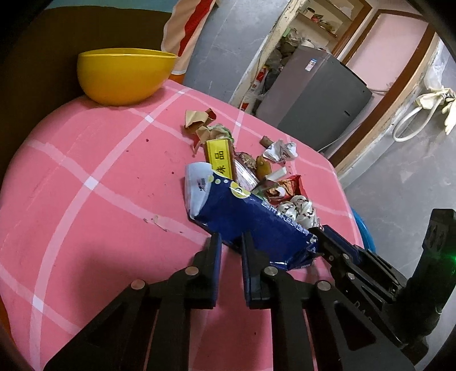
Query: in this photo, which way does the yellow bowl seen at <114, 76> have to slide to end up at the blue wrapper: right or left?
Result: right
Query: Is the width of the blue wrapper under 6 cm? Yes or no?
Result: yes
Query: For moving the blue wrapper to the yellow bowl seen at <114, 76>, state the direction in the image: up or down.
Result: up
